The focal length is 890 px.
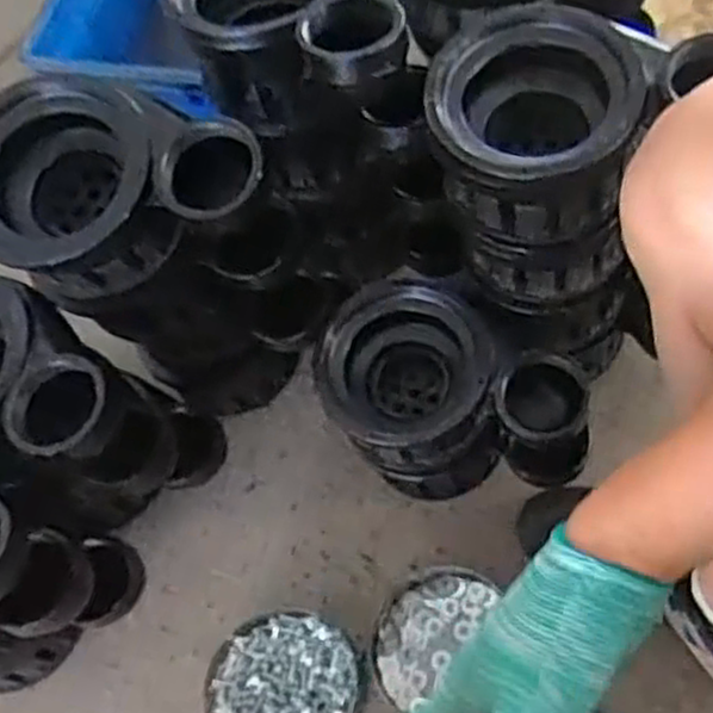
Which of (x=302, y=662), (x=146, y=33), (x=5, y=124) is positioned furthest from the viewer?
(x=146, y=33)

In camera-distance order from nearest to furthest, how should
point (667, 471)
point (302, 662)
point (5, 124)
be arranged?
point (667, 471), point (5, 124), point (302, 662)

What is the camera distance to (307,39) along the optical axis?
61.8 centimetres

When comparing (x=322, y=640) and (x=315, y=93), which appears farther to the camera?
(x=322, y=640)

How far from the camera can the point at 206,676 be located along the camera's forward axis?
82.1 centimetres

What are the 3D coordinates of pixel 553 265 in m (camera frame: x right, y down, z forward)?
(0.149, -0.068, 0.651)

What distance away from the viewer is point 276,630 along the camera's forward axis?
0.817 meters

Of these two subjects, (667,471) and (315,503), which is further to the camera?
(315,503)

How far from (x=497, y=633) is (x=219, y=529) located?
0.527 metres

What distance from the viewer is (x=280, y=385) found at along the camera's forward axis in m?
0.922

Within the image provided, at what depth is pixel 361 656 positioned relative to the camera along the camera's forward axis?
31.18 inches

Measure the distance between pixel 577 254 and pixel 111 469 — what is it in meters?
0.412

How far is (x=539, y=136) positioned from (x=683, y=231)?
28.4 centimetres

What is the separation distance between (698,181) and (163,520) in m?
0.652

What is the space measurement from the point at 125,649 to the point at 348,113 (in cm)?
52.6

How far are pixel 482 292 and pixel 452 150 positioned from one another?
0.187 meters

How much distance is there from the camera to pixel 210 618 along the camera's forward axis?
852 millimetres

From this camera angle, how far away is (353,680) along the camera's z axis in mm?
778

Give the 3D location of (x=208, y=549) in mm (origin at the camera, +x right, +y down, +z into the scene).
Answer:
(-136, 184, 883)

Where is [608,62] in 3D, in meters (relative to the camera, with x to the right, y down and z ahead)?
(0.174, -0.201, 0.590)

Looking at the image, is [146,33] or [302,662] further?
[146,33]

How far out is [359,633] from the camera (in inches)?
31.74

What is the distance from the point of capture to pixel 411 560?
0.843 m
